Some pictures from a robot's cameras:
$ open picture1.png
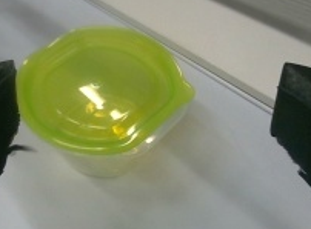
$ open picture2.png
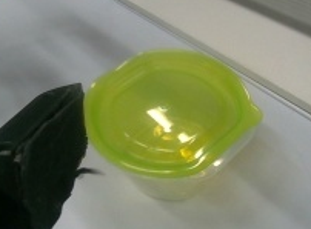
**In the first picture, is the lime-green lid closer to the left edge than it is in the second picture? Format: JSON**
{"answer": "yes"}

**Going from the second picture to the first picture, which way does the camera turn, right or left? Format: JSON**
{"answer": "right"}

